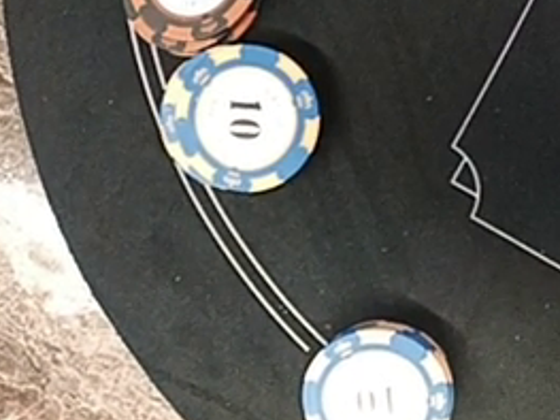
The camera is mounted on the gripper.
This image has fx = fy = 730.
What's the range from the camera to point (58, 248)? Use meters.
I'd say 0.227 m.

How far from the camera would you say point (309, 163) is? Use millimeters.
That's 203 mm.

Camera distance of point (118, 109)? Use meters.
It's about 0.215 m away.

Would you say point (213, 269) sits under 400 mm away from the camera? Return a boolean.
True

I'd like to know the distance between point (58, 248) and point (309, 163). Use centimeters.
My estimate is 8.6 cm.

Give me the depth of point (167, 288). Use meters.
It's about 0.217 m away.

